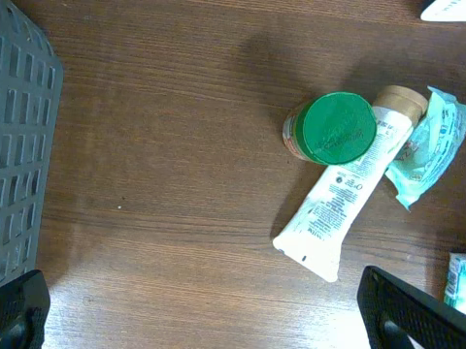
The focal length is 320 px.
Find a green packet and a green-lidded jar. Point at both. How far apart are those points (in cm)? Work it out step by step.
Green packet: pixel (416, 168), depth: about 32.0 cm
Green-lidded jar: pixel (331, 126), depth: about 27.7 cm
Difference across the image: about 11.1 cm
Depth difference = 32.0 - 27.7 = 4.3 cm
Distance = sqrt(difference across the image^2 + depth difference^2) = sqrt(11.1^2 + 4.3^2) = 11.9 cm
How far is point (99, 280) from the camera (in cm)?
38.4
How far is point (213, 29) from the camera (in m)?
0.351
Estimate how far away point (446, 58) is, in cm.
34.9
